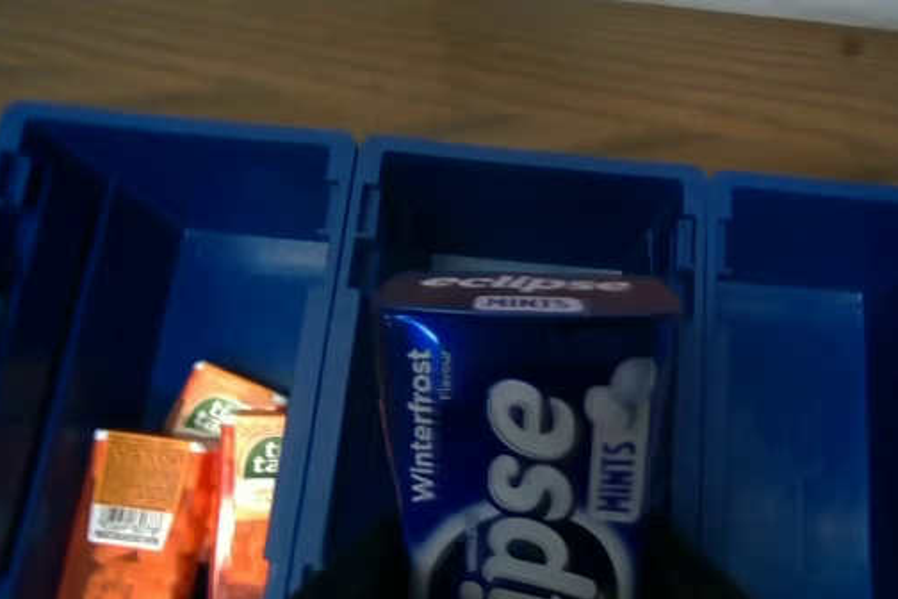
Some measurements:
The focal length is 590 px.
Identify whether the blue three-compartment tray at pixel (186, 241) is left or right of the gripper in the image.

Hmm, left.

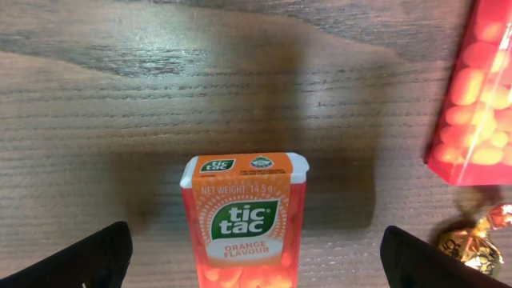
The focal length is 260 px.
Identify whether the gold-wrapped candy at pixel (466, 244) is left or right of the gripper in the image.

Hmm, right.

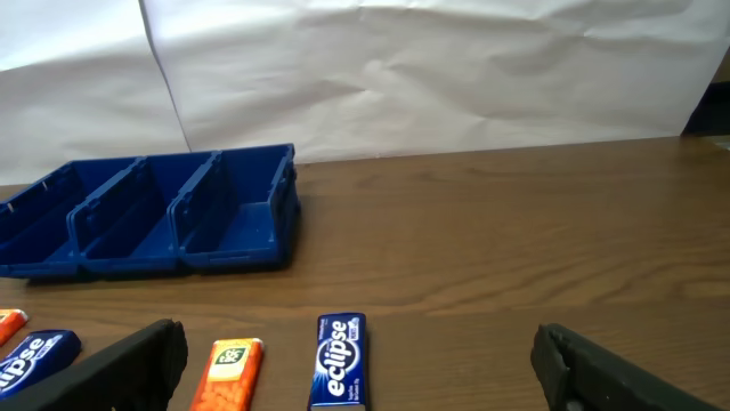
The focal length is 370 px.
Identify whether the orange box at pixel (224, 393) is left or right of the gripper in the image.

Hmm, left.

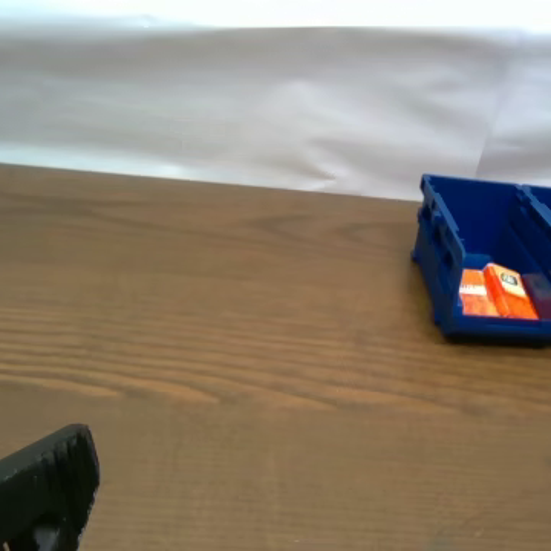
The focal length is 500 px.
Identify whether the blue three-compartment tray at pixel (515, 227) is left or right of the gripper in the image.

Hmm, right.

